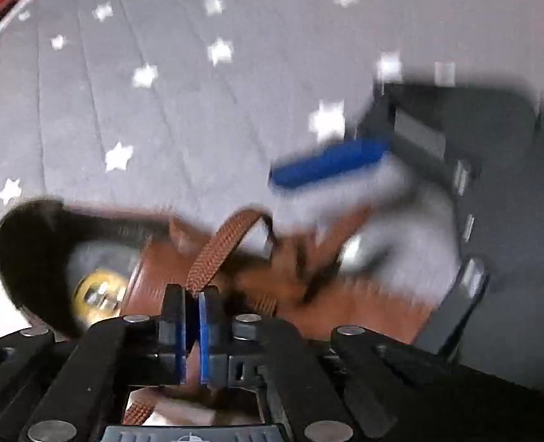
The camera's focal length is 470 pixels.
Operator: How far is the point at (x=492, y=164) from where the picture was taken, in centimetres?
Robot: 16 centimetres.
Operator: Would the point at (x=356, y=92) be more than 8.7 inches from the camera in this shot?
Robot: Yes.
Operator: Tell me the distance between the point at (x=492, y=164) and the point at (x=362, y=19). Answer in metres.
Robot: 0.26 metres.
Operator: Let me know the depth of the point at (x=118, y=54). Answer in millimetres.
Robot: 407 millimetres.
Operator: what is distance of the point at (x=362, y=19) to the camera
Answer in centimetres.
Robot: 37 centimetres.
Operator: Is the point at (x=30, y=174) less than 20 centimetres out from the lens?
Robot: No.
